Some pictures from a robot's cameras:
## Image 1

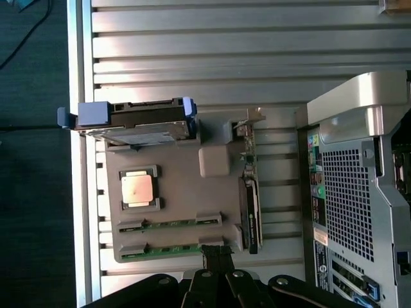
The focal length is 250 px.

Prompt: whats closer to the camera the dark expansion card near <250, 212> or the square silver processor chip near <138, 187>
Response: The dark expansion card.

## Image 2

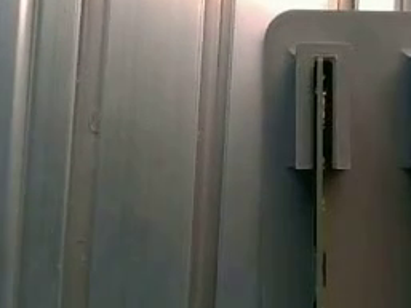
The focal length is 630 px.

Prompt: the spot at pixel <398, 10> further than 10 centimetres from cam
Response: Yes.

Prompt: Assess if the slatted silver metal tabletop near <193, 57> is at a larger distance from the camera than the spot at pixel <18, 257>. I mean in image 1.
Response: No.

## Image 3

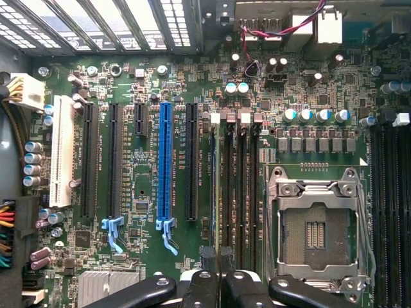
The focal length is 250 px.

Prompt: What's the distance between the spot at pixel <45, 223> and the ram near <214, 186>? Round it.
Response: 13 centimetres.

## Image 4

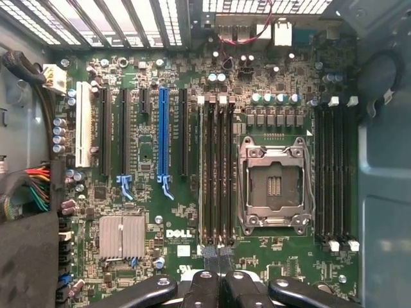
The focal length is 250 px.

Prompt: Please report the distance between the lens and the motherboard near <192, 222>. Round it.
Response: 27 centimetres.

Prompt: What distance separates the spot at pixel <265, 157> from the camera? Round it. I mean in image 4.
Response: 26 centimetres.

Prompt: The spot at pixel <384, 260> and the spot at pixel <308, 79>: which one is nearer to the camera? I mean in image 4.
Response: The spot at pixel <384, 260>.

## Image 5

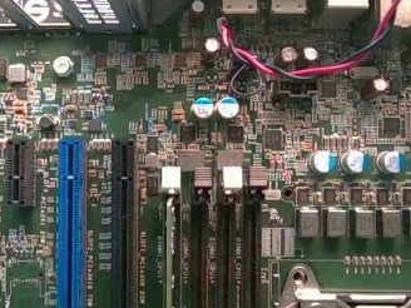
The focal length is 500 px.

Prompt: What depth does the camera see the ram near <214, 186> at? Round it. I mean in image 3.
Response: 19 centimetres.

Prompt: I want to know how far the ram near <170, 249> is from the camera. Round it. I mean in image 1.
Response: 36 centimetres.

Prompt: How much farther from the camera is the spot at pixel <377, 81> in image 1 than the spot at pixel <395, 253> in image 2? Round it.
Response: 3 centimetres.

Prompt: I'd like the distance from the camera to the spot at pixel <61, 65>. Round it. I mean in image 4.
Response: 27 centimetres.

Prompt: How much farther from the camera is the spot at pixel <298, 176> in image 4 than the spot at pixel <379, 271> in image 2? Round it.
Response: 8 centimetres.

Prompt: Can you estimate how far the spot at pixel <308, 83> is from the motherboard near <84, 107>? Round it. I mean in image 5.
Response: 9 centimetres.

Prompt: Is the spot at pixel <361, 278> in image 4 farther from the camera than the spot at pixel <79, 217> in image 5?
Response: Yes.

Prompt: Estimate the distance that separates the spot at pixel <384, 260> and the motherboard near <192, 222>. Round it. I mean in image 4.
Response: 18 centimetres.

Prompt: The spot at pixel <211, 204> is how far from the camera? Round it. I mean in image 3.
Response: 20 centimetres.

